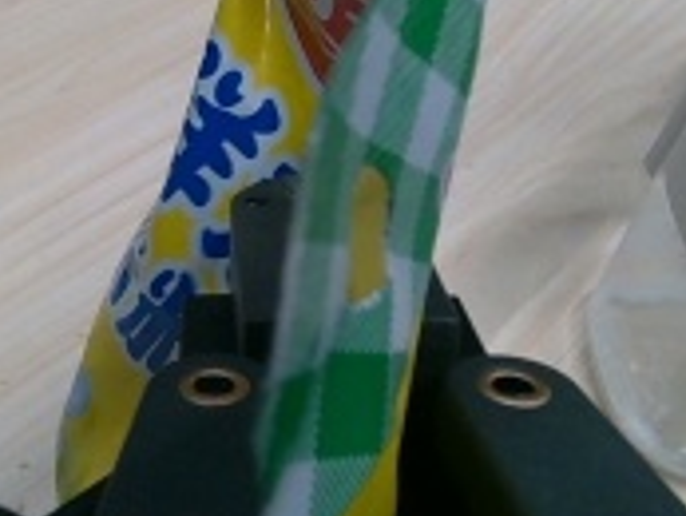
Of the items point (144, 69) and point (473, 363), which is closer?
point (473, 363)

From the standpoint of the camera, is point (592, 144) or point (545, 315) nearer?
point (545, 315)

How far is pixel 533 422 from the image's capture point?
0.072 m

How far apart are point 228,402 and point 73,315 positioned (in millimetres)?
205

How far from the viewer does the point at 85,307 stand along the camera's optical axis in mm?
267

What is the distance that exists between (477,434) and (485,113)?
301mm

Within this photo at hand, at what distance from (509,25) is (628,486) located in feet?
1.198

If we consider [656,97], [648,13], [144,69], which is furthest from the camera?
[648,13]

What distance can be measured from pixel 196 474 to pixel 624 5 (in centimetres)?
41.5

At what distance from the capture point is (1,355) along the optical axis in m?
0.252

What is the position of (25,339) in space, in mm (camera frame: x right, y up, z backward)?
(-97, -25, -257)

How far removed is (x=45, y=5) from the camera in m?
0.369

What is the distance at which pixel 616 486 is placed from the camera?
0.065 meters

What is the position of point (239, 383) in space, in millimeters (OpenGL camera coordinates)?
(-9, -11, -77)

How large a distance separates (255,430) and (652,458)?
217 millimetres

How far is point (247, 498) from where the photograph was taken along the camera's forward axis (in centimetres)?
6.3

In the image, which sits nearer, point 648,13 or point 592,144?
point 592,144

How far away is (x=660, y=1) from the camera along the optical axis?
1.421 ft

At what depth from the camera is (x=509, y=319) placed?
0.290 m

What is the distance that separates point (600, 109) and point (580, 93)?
1.1 centimetres

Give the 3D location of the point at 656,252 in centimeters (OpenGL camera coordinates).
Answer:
(8.6, 0.2, -25.2)

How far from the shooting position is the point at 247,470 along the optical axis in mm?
65

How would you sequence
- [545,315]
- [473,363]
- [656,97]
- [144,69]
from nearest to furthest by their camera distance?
[473,363] < [545,315] < [144,69] < [656,97]
